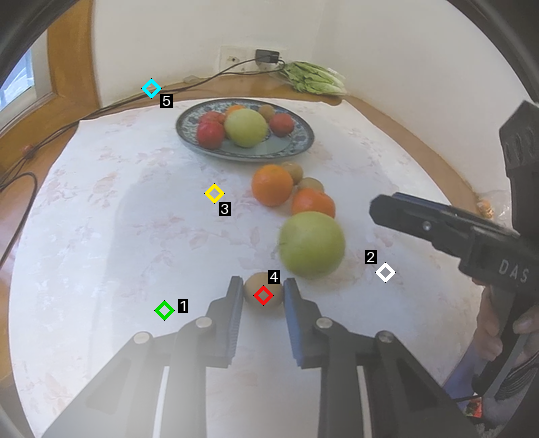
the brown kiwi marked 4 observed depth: 11 cm
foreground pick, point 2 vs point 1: point 1
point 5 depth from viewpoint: 36 cm
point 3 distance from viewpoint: 18 cm
